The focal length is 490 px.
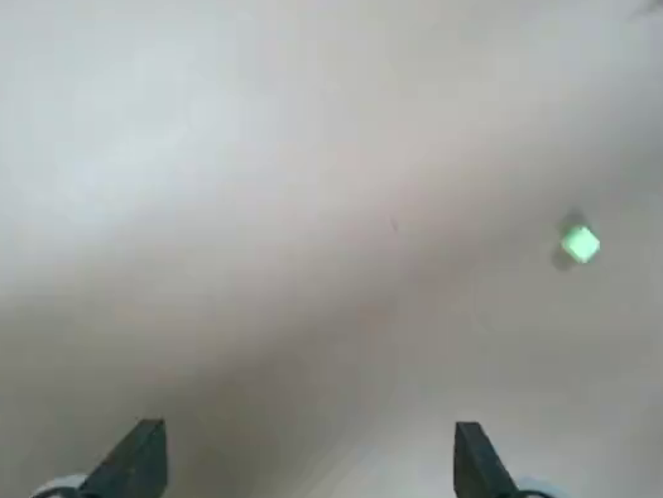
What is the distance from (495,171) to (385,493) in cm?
32.7

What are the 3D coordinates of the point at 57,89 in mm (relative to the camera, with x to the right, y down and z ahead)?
(-247, -144, 449)

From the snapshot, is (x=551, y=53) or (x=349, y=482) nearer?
(x=551, y=53)

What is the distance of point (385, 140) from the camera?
44.8 cm

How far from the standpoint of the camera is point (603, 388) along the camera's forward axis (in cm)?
45.9

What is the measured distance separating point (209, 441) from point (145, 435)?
1.237 ft

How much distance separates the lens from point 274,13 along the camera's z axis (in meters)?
0.441

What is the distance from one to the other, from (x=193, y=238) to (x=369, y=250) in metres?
0.163

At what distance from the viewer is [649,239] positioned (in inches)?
17.70

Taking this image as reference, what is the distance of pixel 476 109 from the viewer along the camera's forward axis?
0.444 m

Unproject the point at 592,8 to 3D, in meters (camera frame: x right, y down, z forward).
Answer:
(0.232, -0.213, 0.436)

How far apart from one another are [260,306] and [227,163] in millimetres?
135

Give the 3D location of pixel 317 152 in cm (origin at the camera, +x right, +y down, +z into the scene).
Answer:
(-1.3, -8.7, 44.9)

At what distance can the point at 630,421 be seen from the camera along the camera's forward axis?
46.1cm

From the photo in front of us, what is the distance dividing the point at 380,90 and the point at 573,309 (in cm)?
27.1

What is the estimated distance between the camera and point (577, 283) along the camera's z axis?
454 mm

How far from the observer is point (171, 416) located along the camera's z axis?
46.9 centimetres

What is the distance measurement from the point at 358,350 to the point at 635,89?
34.7cm

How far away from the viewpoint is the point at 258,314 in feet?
1.513
